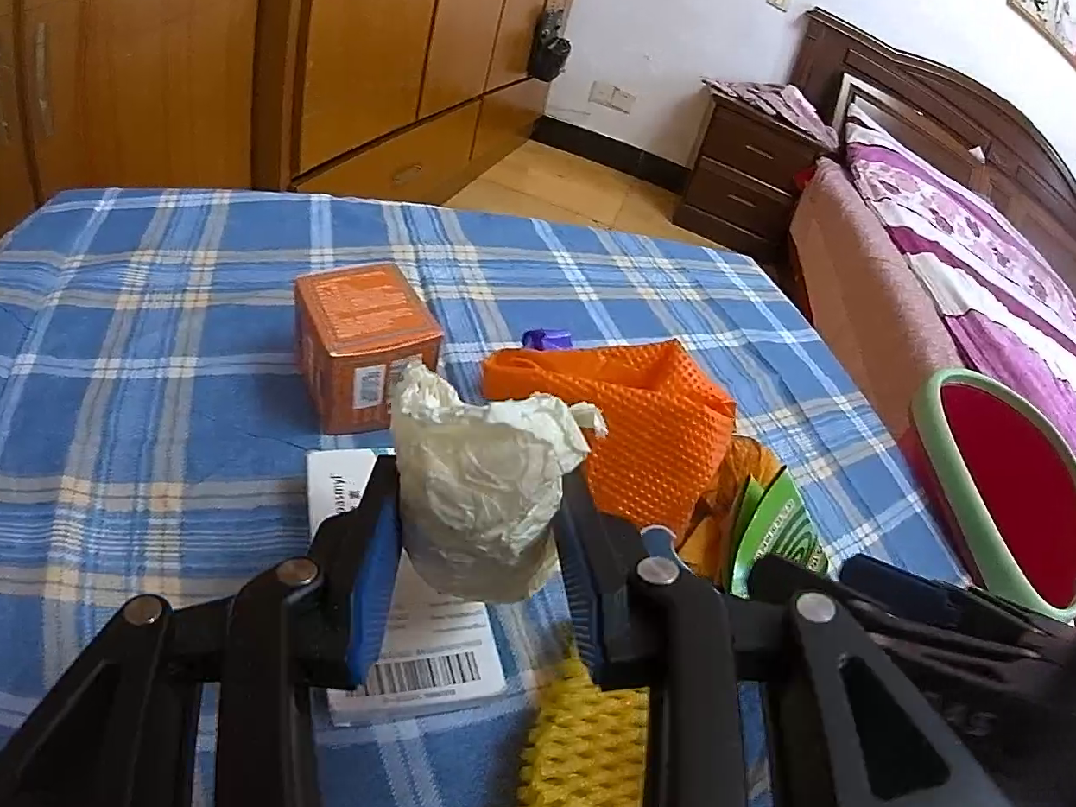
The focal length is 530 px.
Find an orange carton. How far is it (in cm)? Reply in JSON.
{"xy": [363, 352], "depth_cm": 17.7}
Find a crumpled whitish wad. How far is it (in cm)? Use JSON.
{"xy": [484, 499], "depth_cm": 10.3}
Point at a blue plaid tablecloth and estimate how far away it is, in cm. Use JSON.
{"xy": [60, 456], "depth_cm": 15.3}
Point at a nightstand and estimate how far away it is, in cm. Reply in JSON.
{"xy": [751, 171], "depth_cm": 162.4}
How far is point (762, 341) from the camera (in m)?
0.32
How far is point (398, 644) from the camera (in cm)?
12.6
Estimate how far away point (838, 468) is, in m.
0.24
